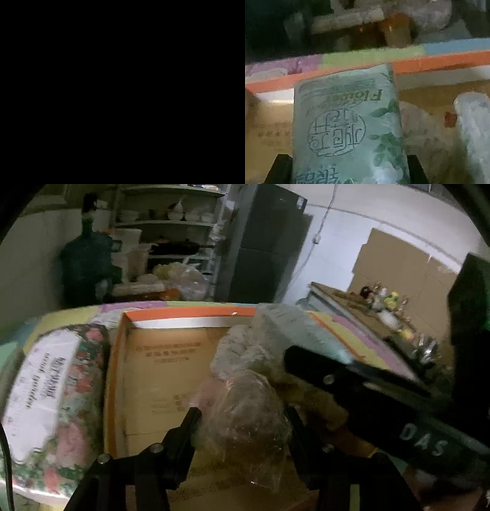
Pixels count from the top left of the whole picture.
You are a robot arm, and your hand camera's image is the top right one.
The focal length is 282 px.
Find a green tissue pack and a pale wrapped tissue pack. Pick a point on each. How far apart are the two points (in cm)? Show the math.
Green tissue pack: pixel (351, 142), depth ~ 10.9 cm
Pale wrapped tissue pack: pixel (488, 155), depth ~ 11.3 cm
Offset in the image plane ~ 6.3 cm
Depth offset = 11.3 - 10.9 = 0.4 cm
Straight-line distance = sqrt(offset in the image plane**2 + depth offset**2) = sqrt(6.3**2 + 0.4**2) = 6.3 cm
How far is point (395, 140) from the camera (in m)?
0.106
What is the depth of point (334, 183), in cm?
9.8
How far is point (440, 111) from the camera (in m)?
0.220
